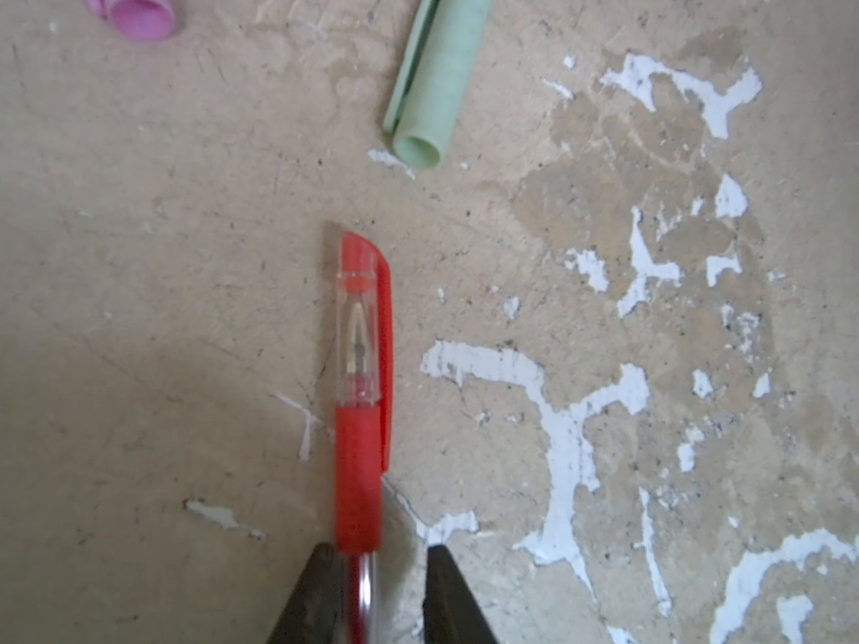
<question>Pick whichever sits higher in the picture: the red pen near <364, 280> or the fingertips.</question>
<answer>The red pen near <364, 280></answer>
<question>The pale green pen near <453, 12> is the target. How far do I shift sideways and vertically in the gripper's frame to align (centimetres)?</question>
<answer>1.8 right and 10.6 up</answer>
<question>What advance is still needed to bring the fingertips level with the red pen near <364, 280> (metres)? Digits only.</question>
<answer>0.033</answer>
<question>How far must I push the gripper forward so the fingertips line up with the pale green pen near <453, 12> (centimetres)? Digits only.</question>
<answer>6.5</answer>
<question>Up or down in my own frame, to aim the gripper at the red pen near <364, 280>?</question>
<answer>up</answer>
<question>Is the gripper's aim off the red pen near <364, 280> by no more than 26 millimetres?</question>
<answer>No</answer>
